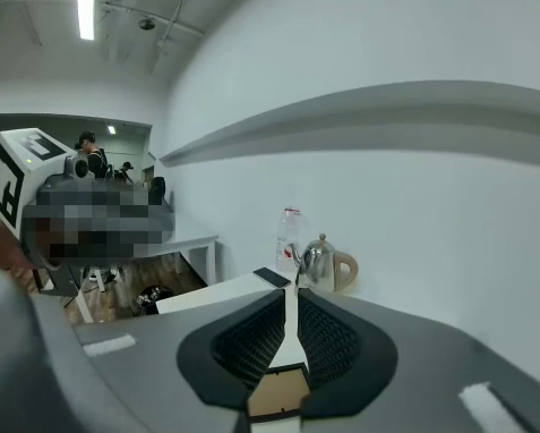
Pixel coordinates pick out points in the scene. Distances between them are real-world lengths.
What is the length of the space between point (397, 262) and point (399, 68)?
62.1 centimetres

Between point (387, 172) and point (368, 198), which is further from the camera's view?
point (368, 198)

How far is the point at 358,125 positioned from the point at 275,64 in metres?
0.501

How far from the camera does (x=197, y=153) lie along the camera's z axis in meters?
1.762

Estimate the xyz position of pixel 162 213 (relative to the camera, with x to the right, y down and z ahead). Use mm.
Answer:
(-111, -2, 166)

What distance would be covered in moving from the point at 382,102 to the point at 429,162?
257mm

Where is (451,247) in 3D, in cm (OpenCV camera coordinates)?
(55.5, 10.9, 35.4)

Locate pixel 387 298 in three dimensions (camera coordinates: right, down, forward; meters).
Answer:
(0.428, 0.317, 0.514)

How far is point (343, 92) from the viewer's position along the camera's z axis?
433mm

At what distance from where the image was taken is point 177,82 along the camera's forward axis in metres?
2.244

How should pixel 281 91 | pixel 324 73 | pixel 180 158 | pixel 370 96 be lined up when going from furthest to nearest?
pixel 180 158
pixel 281 91
pixel 324 73
pixel 370 96

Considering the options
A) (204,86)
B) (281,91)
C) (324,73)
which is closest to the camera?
(324,73)

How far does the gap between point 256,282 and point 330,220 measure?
1.305 ft

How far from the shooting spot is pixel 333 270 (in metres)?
0.549

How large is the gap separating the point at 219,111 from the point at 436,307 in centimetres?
152.5

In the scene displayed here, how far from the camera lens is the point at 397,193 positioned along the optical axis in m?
0.474

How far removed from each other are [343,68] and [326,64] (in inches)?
3.28

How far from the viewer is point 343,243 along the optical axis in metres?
0.641

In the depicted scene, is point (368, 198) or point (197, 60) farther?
point (197, 60)

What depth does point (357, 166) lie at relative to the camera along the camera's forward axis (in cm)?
57.4

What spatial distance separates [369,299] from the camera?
0.567m

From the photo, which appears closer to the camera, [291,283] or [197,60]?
[291,283]

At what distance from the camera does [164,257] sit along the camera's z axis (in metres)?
2.452
